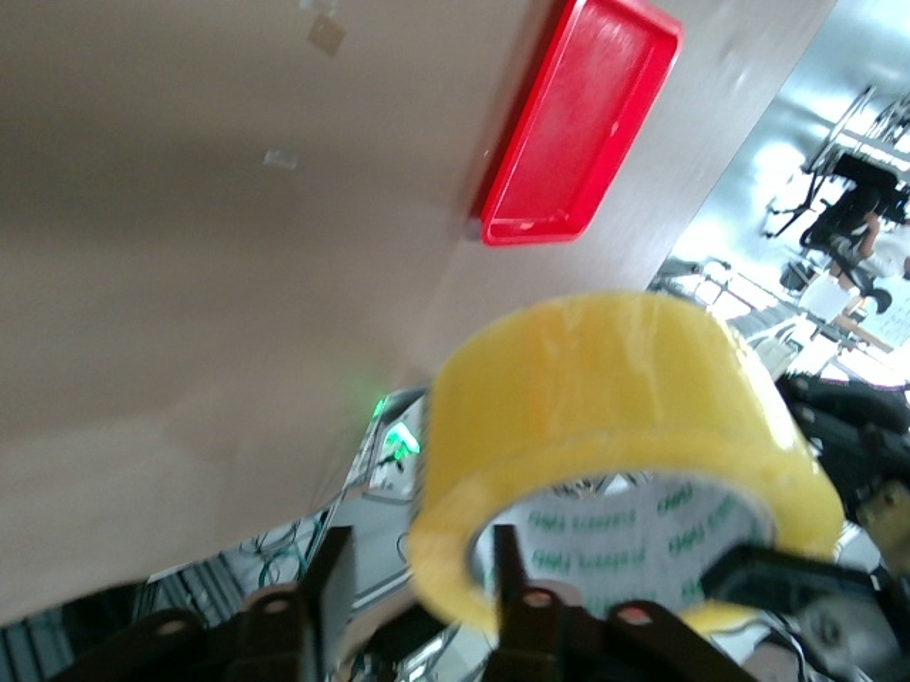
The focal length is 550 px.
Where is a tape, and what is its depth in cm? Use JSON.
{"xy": [579, 391], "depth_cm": 15.8}
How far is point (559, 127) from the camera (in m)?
0.75
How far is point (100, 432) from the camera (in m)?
0.56
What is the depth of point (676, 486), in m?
0.24
